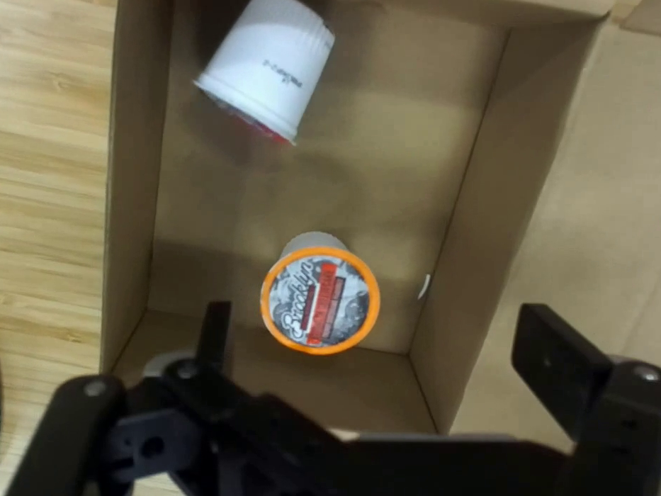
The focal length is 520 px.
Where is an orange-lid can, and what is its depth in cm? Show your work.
Location: (319, 288)
Endpoints: (272, 266), (369, 331)
Size in pixels = √((369 − 272)² + (331 − 266)²) = 117 px
Actual size ≈ 5.0 cm
Depth = focal length × actual size ÷ size in pixels = 520 × 5.0 ÷ 117 = 22.2 cm
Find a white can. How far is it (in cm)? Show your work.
Location: (263, 71)
Endpoints: (227, 34), (315, 88)
Size in pixels = √((315 − 227)² + (88 − 34)²) = 103 px
Actual size ≈ 3.7 cm
Depth = focal length × actual size ÷ size in pixels = 520 × 3.7 ÷ 103 = 18.7 cm
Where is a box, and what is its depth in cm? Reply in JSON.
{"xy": [455, 93], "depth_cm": 23.2}
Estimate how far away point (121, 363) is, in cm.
22.8
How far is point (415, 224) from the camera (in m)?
0.25
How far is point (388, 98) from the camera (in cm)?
23.3
